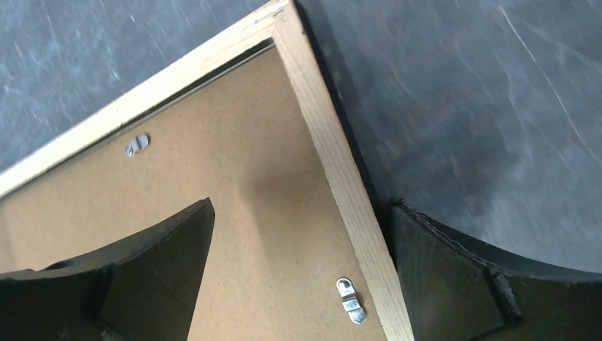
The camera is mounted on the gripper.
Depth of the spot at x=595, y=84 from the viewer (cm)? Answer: Approx. 12.0 cm
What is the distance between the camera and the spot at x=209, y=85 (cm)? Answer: Approx. 17.6 cm
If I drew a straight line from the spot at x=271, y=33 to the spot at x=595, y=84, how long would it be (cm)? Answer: Approx. 13.6 cm
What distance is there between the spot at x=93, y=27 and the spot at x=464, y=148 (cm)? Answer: Approx. 23.9 cm
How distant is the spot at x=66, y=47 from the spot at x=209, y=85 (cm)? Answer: Approx. 12.9 cm
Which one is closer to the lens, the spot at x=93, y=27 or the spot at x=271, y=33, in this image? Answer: The spot at x=271, y=33
